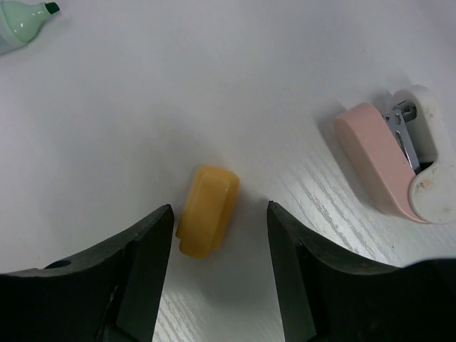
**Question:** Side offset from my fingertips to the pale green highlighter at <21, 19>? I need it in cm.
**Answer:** Something like 10.4 cm to the left.

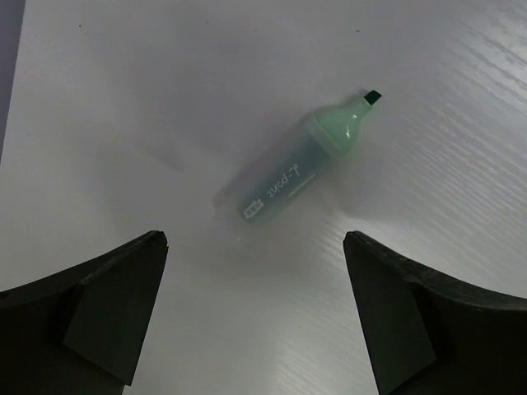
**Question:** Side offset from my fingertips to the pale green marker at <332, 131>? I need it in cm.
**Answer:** Something like 3.7 cm to the right.

